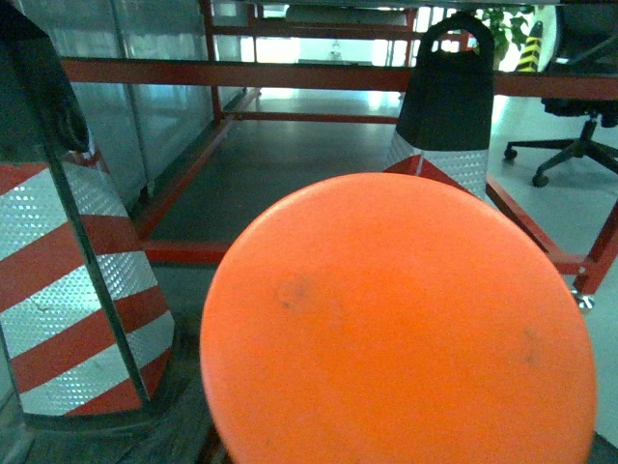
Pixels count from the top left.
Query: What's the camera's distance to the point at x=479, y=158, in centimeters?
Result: ~51.4 centimeters
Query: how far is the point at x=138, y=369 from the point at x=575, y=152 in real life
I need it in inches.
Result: ~76.0 inches
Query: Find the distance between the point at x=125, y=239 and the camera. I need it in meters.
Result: ~0.591 meters
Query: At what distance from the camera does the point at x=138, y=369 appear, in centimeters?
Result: ~60.0 centimeters
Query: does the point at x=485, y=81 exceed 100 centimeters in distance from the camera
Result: no
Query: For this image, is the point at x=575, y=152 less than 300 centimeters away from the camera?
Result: yes
